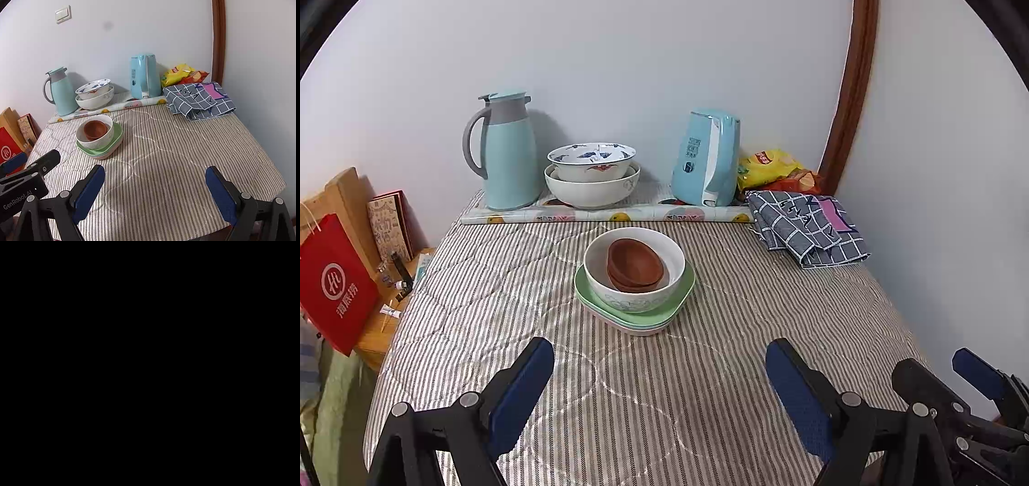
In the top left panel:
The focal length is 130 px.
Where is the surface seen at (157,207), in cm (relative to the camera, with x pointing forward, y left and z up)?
(24.7, -1.7, -18.6)

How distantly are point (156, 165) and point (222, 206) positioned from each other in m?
0.274

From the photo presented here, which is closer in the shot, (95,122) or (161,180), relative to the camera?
(161,180)

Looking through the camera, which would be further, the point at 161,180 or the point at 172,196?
the point at 161,180

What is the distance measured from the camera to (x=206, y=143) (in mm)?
377

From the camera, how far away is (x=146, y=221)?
8.69 inches

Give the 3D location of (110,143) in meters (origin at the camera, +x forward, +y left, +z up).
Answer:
(0.371, 0.107, -0.065)

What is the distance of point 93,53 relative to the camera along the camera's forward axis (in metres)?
0.587

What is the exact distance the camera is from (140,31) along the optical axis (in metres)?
0.561

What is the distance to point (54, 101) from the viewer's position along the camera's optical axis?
21.64 inches

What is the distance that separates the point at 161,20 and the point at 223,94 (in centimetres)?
47.0

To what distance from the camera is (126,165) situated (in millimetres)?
345

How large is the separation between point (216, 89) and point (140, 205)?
0.525m

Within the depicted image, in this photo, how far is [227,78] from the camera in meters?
0.640

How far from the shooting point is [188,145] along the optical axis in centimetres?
37.8

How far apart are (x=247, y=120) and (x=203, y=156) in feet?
1.287

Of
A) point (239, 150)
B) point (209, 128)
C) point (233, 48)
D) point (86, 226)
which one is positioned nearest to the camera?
point (86, 226)

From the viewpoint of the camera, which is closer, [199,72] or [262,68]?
[262,68]

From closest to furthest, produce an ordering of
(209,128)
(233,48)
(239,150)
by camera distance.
(239,150) < (209,128) < (233,48)

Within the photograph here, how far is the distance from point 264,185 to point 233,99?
51.6 centimetres

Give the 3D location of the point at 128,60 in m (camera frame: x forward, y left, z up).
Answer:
(0.640, 0.105, 0.306)

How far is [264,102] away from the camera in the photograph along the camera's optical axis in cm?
39.3

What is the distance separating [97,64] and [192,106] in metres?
0.511
